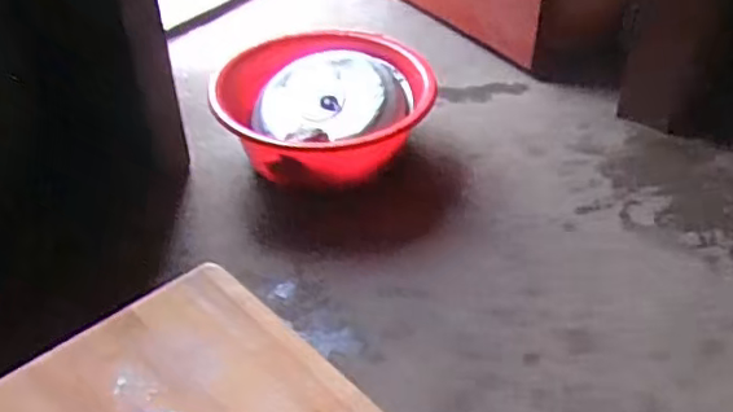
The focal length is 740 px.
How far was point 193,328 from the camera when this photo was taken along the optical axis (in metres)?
0.580

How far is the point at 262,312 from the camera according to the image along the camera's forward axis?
590 millimetres

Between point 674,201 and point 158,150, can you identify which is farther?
point 674,201

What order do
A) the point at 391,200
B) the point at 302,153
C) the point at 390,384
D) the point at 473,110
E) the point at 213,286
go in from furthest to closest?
the point at 473,110 → the point at 391,200 → the point at 302,153 → the point at 390,384 → the point at 213,286

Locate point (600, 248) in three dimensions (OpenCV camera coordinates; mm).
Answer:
(470, 85, 1478)

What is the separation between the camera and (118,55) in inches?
50.82

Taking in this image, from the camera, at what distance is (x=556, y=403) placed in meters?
1.169

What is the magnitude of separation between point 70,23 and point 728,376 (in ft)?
4.060

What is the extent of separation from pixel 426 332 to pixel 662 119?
38.64 inches

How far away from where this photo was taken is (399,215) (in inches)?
62.08

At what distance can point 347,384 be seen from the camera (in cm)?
54.3

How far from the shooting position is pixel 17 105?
1.289 m

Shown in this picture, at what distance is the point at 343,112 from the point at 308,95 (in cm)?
8.2

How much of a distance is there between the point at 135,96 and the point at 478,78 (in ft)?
3.073

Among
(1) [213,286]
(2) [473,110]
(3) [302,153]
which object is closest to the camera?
(1) [213,286]

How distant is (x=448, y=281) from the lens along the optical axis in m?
1.402

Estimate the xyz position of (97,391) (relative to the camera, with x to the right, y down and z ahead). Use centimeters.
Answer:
(-19.4, 13.4, 53.1)

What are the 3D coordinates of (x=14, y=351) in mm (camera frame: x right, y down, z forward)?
(-653, 271, 1365)

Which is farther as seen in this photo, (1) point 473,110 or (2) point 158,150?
(1) point 473,110

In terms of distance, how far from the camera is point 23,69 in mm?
1264

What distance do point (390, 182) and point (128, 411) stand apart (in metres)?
1.026

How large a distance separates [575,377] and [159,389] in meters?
0.856

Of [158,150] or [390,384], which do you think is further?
[158,150]
